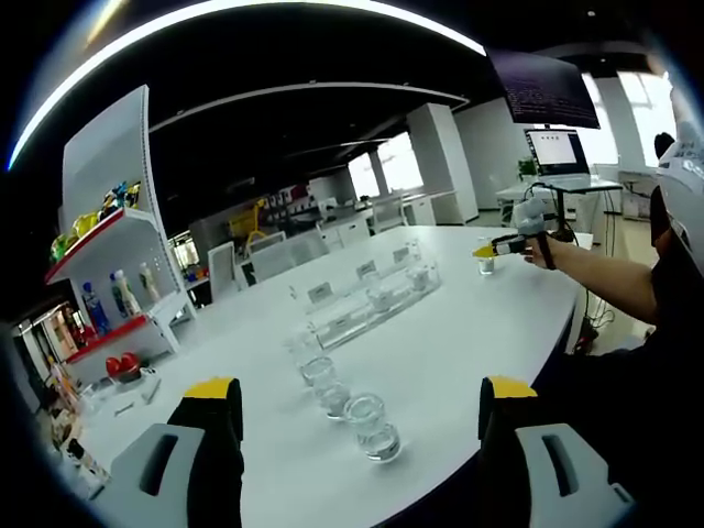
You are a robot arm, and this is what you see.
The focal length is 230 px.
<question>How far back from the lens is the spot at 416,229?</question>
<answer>Close to 132.5 centimetres.</answer>
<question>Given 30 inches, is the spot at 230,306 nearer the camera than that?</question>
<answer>Nope.</answer>
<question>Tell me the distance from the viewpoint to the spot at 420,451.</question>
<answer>Maybe 19.3 centimetres.</answer>
